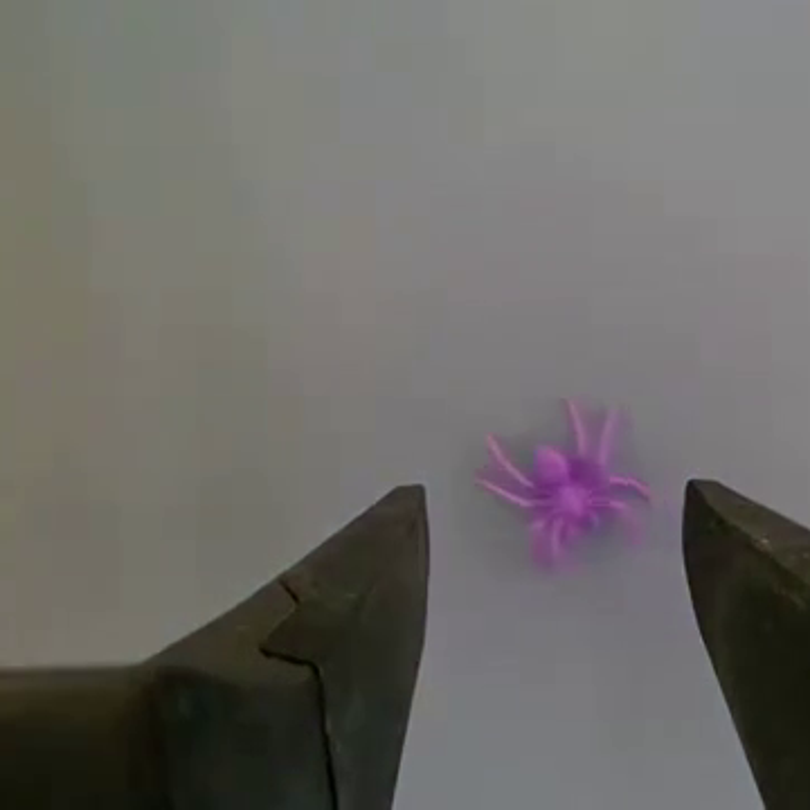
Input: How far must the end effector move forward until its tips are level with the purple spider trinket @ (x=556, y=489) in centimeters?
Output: 3.1 centimetres
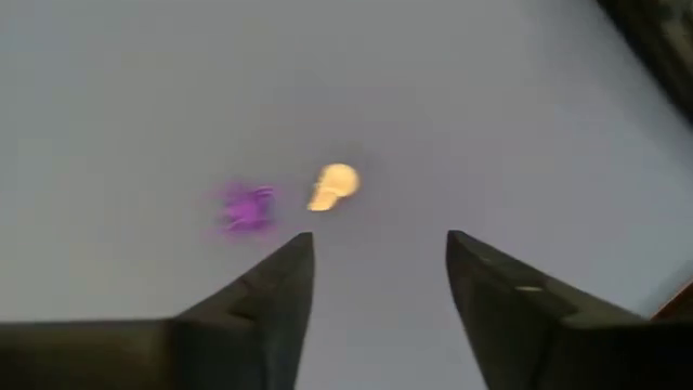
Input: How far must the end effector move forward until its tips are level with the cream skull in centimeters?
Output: 5.3 centimetres
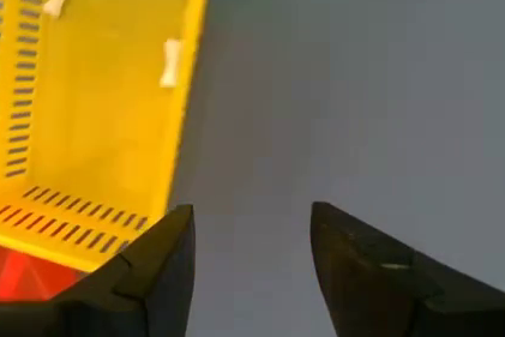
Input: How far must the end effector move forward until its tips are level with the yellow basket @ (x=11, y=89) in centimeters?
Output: 11.5 centimetres
